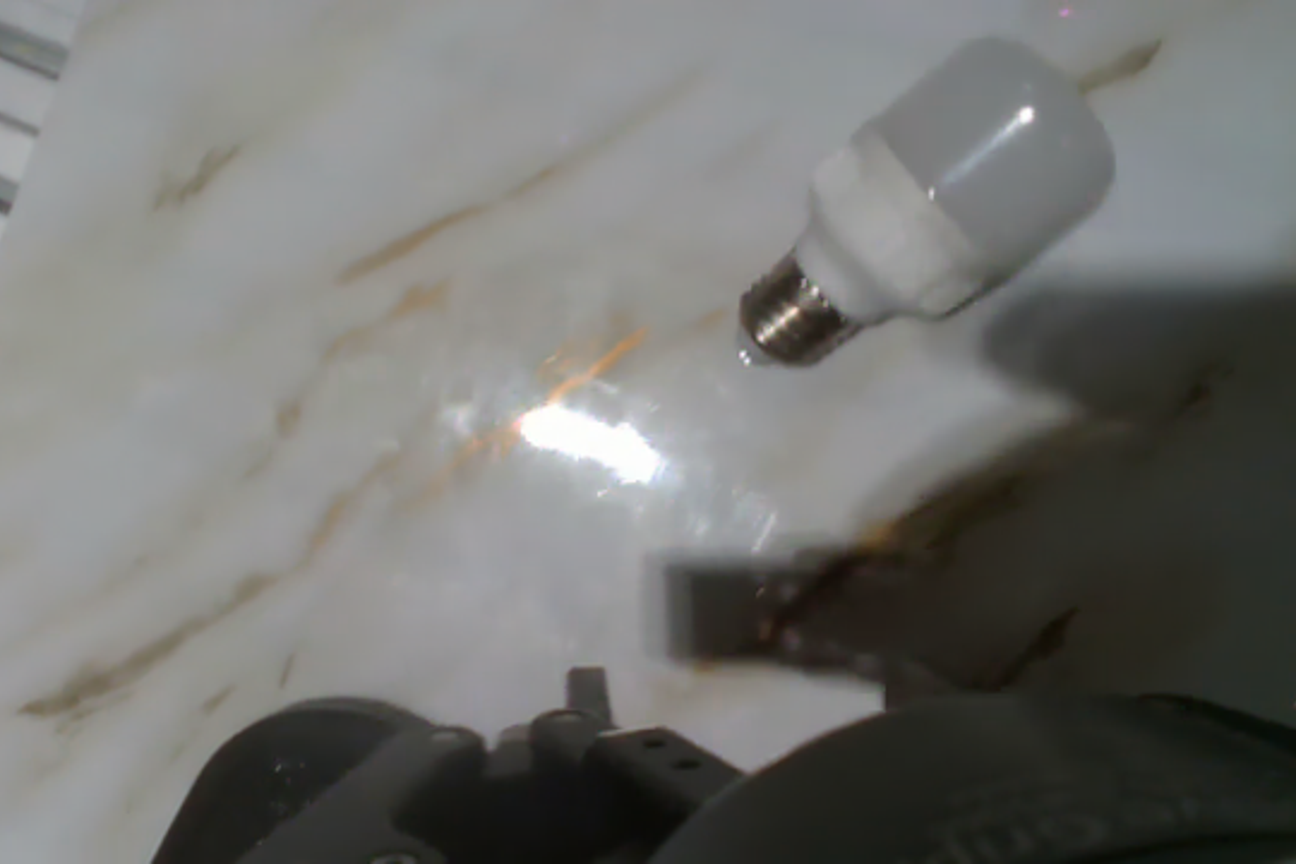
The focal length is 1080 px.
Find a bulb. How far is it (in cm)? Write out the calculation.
Location: (968, 176)
Edge pixels: (746, 352), (1077, 89)
Size in pixels = √((1077 - 746)² + (352 - 89)²) = 423 px
True size ≈ 10.8 cm
Distance from the camera = focal length · true size / size in pixels = 1080 · 10.8 / 423 = 27.6 cm
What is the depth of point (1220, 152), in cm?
27.6
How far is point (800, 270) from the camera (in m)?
0.285
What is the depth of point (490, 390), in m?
0.313
